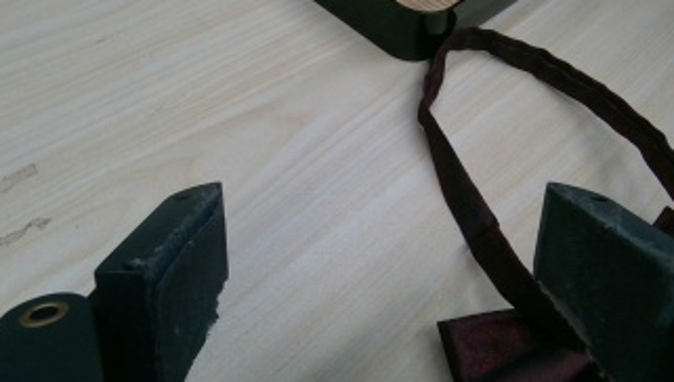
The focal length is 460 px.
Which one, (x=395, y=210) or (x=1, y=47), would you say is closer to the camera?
(x=395, y=210)

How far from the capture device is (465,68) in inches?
9.35

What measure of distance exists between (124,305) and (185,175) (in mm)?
126

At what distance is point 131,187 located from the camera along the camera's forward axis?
182 millimetres

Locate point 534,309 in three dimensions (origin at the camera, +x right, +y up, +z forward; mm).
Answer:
(67, -40, 153)

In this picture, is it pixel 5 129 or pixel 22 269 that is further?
pixel 5 129

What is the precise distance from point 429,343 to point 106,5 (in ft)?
0.767

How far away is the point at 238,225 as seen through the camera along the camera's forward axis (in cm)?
17.7

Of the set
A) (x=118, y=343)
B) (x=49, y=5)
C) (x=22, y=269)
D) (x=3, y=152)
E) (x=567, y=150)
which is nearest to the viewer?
(x=118, y=343)

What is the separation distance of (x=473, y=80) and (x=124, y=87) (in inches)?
6.73

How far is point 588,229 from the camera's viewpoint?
0.267 ft

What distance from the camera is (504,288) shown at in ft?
0.531

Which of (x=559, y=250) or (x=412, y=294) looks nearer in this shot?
(x=559, y=250)

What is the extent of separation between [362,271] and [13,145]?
6.03 inches

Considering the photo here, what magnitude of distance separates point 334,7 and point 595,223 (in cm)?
20.5

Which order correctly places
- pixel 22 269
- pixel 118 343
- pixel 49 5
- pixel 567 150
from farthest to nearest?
pixel 49 5, pixel 567 150, pixel 22 269, pixel 118 343

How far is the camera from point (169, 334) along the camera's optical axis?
0.236ft

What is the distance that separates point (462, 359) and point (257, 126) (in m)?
0.127

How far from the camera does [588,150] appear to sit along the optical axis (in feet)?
0.700

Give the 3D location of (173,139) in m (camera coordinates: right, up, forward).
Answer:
(-0.071, 0.022, 0.197)

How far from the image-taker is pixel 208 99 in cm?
21.1

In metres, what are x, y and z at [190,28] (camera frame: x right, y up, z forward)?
(-0.077, 0.085, 0.237)

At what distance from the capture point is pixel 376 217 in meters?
0.184
